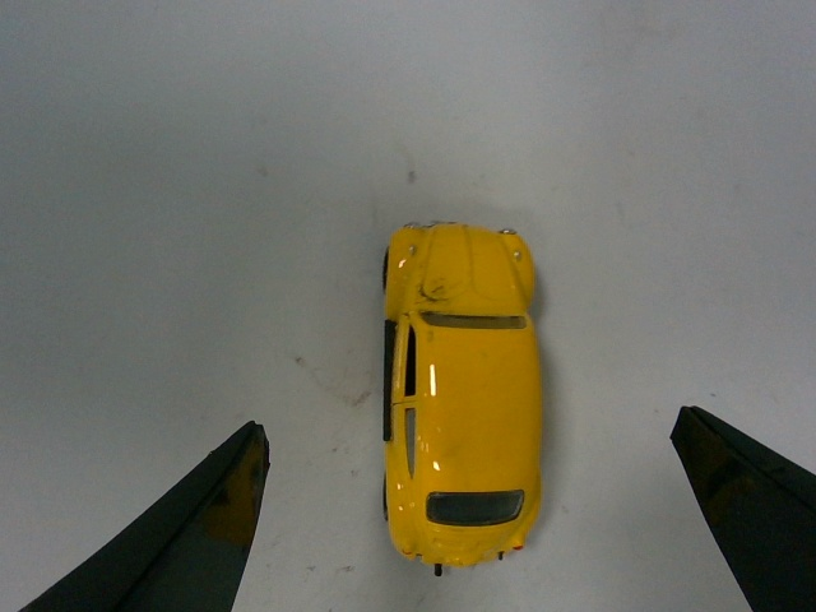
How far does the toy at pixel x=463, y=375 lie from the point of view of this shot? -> 135 millimetres
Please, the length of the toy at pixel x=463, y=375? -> 99 millimetres
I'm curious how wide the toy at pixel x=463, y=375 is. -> 45 millimetres
